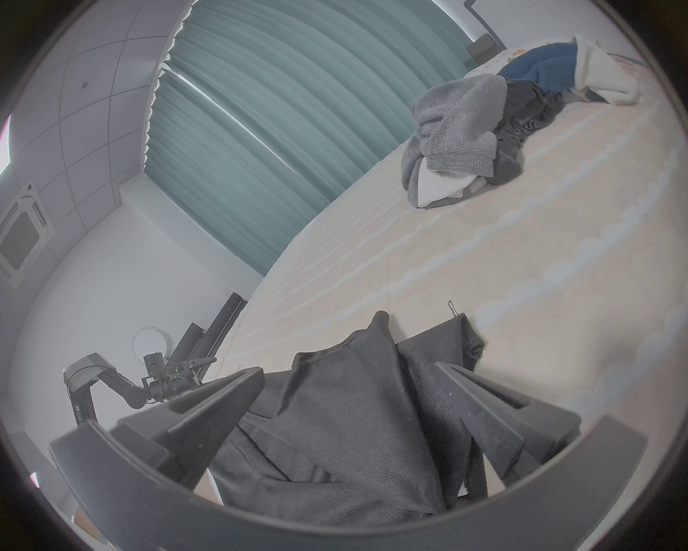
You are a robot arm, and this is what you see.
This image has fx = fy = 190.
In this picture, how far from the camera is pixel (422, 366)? Roughly 4.1 inches
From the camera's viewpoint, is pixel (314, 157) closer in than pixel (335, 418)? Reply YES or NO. NO
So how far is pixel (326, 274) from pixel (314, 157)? Roughly 55.2 inches
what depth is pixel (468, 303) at Roughly 5.0 inches
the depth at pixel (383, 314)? Roughly 6.8 inches
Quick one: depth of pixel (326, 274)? Roughly 15.5 inches
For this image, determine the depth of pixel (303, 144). Roughly 51.5 inches
